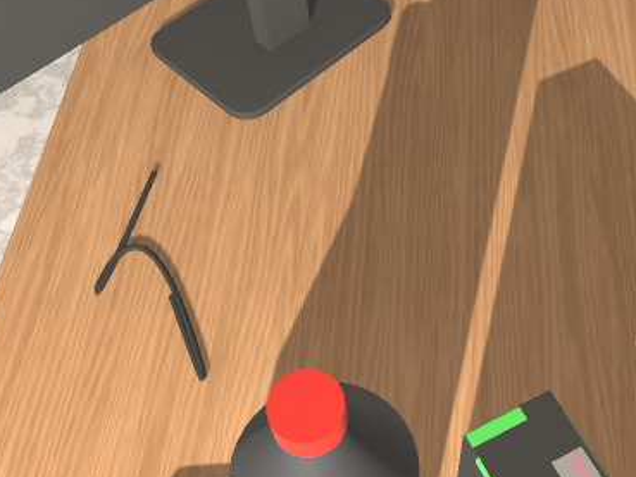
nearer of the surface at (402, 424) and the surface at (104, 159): The surface at (402, 424).
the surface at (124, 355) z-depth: 684 mm.
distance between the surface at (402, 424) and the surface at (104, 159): 515 mm.
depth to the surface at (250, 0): 814 mm.
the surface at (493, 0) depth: 882 mm.
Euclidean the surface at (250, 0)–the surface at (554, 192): 351 mm.
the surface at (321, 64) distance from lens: 836 mm.
